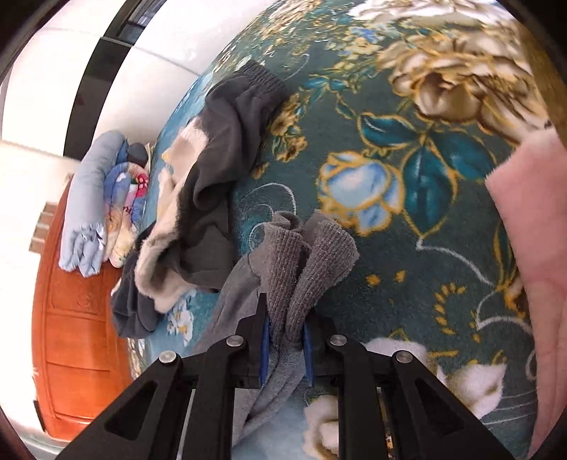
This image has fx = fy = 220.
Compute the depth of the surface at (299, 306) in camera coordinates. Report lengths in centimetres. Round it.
It's about 10cm away.
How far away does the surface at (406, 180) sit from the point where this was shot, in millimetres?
I'd say 134mm.
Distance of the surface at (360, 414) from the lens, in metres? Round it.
0.04m from the camera.
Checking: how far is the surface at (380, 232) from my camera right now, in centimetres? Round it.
Around 14cm.
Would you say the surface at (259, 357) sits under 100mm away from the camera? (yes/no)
Yes
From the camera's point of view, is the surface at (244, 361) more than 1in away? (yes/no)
Yes
